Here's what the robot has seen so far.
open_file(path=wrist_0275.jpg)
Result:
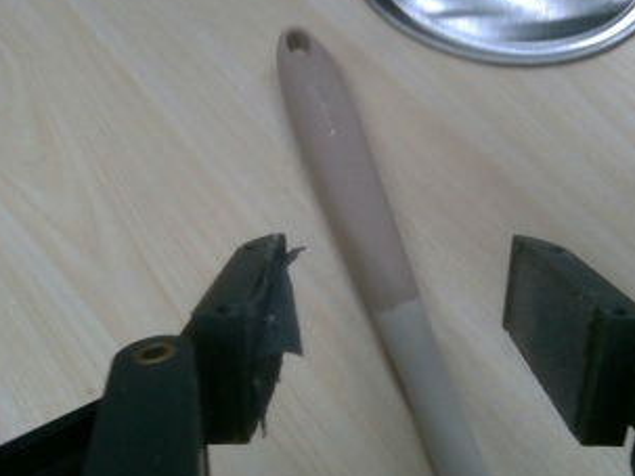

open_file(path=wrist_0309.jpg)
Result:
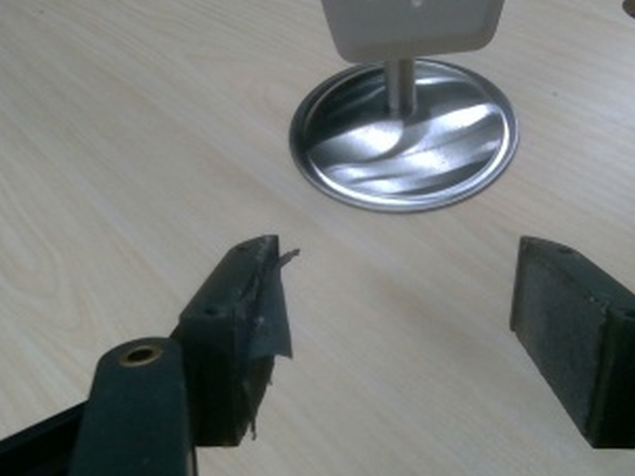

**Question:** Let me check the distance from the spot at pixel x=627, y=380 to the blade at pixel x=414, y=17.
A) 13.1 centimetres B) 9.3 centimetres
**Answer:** B

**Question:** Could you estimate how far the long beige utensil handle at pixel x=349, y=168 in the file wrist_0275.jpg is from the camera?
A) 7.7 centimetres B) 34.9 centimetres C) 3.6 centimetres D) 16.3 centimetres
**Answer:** D

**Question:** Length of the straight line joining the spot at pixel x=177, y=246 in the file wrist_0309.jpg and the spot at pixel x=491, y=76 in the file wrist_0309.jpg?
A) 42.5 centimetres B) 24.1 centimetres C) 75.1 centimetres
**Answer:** B

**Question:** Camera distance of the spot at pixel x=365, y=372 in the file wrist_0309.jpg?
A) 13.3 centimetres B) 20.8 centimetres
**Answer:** B

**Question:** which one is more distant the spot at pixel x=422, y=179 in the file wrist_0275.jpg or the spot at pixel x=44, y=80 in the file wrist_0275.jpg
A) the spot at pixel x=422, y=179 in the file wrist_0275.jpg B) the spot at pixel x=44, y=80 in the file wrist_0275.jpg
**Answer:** B

